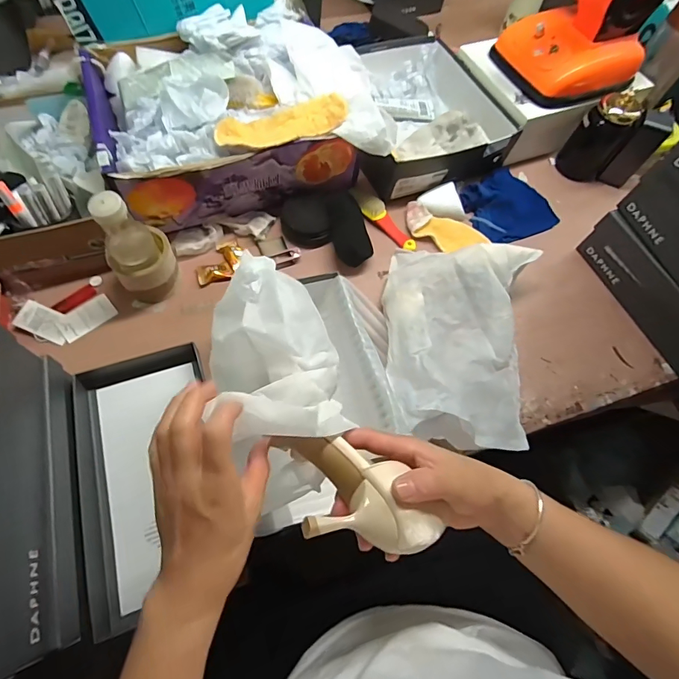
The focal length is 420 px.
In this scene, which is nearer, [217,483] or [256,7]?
[217,483]

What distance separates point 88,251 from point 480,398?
0.607m

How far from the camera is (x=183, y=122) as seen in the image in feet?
1.942

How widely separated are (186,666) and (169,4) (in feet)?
2.809

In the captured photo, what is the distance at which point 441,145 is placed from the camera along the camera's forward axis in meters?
0.773

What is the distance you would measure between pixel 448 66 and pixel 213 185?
548 mm

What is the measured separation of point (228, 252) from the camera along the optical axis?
0.662 m

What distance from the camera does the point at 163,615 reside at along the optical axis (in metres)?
0.278

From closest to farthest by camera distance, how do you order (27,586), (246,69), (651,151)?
(27,586) < (246,69) < (651,151)

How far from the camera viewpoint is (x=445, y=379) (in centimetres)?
53.4

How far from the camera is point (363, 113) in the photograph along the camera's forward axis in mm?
602

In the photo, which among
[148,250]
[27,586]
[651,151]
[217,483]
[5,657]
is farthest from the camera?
[651,151]

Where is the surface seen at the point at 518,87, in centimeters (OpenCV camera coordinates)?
(31.4, -44.9, 73.4)

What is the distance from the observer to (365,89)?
2.018 ft

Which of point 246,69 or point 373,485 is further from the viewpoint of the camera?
point 246,69

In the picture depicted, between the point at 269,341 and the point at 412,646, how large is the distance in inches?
10.97

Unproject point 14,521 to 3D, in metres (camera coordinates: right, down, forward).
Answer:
(-0.298, 0.165, 0.371)

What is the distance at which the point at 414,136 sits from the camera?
776mm

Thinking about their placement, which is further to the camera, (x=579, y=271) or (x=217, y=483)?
(x=579, y=271)

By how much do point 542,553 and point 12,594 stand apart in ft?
1.428

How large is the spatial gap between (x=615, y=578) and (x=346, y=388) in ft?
1.056

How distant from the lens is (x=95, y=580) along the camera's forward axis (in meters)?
0.457

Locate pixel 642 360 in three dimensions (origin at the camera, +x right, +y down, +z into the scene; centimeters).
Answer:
(45.5, 2.7, 67.4)
